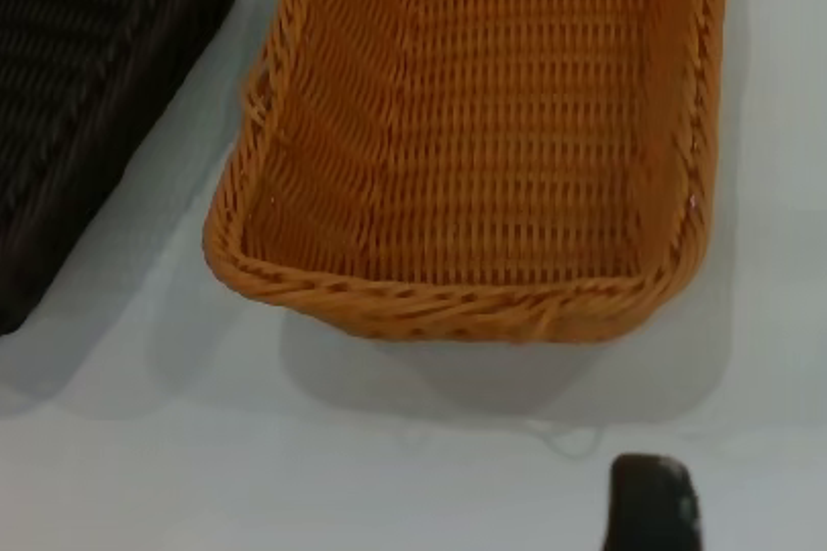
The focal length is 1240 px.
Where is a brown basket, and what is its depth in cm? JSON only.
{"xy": [472, 156], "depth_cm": 57.3}
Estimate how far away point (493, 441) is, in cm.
50.4
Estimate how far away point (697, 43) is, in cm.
49.0
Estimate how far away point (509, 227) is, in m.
0.550
